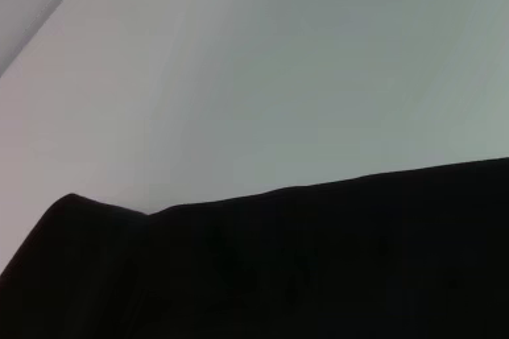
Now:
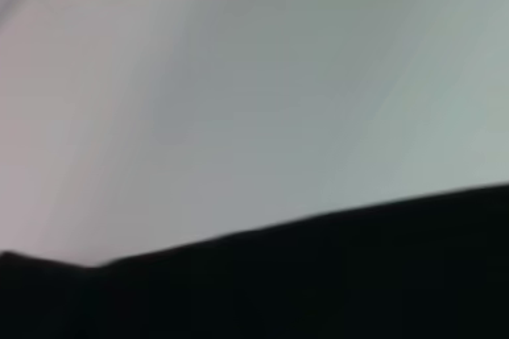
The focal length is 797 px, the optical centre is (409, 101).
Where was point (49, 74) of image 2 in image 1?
[111, 57]
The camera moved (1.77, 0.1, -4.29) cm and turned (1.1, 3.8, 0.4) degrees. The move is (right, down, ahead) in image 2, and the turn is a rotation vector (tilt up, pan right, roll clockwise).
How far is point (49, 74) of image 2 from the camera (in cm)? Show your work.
Match in image 1: (111, 57)
Lens distortion: small
Without the rotation = (111, 57) rotated by (-1.1, -3.8, -0.4) degrees = (49, 74)
Shift in x = 49 - 49 = 0 px, too small to triangulate
Estimated depth ≈ 88.8 cm
